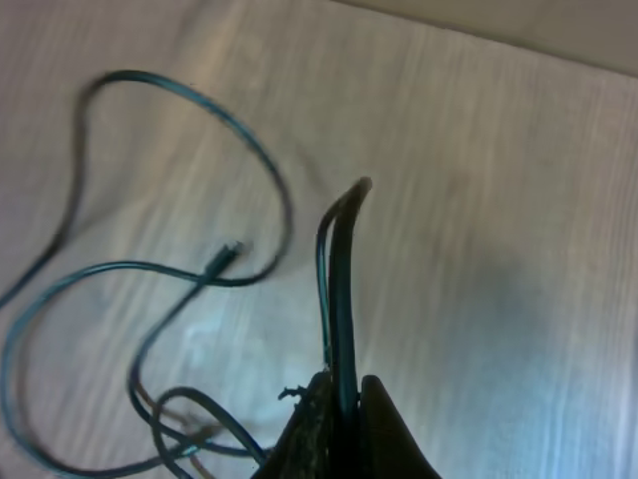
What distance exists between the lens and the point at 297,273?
0.998ft

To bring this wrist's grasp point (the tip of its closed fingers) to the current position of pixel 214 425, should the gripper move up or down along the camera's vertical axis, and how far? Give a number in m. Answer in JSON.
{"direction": "down", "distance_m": 0.089}

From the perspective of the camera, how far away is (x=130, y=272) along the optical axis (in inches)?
12.16

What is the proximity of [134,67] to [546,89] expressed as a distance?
31.0 centimetres

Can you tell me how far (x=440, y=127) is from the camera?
0.31 meters

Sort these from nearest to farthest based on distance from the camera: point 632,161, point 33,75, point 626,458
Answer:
1. point 626,458
2. point 632,161
3. point 33,75

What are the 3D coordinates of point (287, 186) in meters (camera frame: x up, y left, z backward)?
(0.038, 0.022, -0.312)

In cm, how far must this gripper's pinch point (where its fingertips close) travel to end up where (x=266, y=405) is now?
21.7

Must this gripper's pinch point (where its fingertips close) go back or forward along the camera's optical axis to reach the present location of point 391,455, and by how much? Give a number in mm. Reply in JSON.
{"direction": "back", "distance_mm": 35}

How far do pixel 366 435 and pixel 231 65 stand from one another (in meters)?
0.31

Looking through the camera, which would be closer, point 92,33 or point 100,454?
point 100,454

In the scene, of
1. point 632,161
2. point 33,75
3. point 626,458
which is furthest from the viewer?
point 33,75

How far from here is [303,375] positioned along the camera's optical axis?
0.968 ft

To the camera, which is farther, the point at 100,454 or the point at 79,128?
the point at 79,128

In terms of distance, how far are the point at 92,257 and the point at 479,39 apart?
326 mm

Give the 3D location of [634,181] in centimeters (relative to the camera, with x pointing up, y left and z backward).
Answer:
(4.4, -23.8, -30.3)

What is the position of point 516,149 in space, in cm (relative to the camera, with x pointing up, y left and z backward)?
(6.7, -14.8, -30.9)

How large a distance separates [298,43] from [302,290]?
185 mm

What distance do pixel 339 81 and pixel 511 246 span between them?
0.17 metres

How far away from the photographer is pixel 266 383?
0.968ft

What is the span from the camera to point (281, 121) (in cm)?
31.9

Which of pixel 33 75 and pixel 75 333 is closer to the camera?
pixel 75 333

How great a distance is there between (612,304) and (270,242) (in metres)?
0.25

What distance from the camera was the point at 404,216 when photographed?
1.005ft

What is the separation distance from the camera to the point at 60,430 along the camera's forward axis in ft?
0.97

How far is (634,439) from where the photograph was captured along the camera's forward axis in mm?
280

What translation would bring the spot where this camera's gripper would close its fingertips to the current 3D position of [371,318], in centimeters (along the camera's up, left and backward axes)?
(-2.0, -2.9, -20.3)
